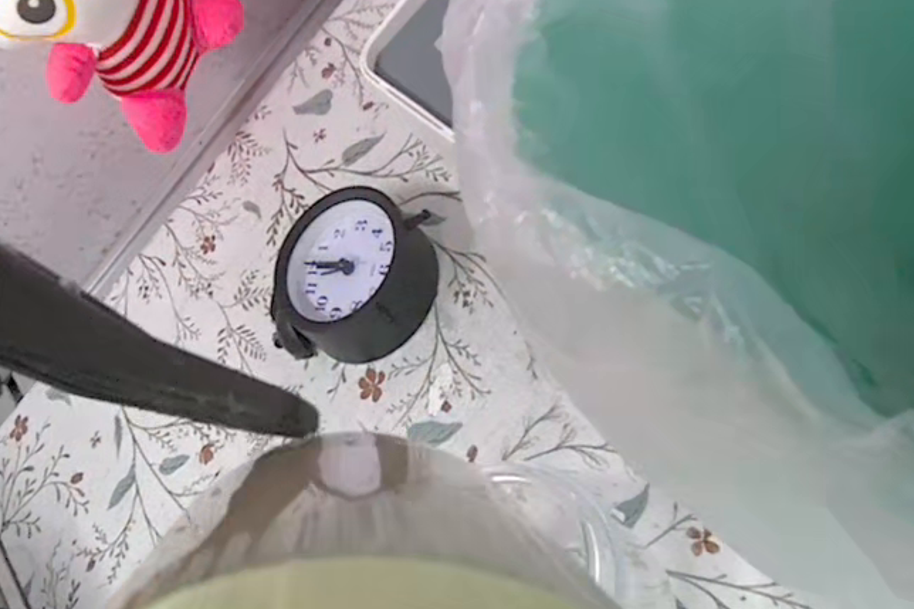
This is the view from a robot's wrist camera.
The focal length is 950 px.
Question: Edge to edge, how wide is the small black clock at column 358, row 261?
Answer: 9.4 centimetres.

